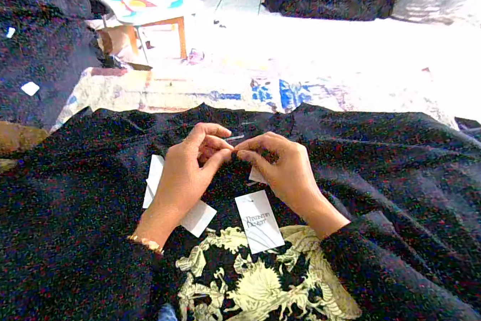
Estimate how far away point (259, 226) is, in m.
0.38
